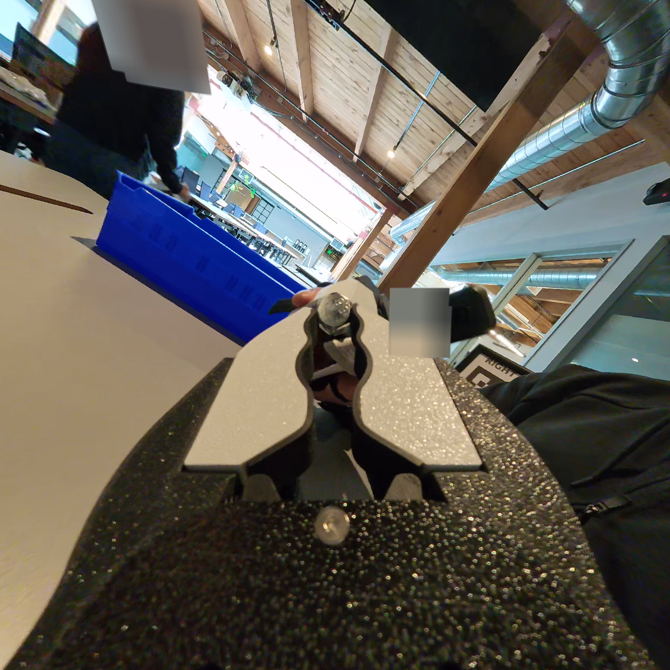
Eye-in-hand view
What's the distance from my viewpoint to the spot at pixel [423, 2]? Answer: 1.69 m
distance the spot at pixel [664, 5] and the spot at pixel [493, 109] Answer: 1.76 m
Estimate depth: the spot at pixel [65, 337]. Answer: 0.21 m
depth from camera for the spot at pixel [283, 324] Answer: 0.11 m
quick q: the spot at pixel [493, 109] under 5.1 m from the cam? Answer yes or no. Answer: Yes
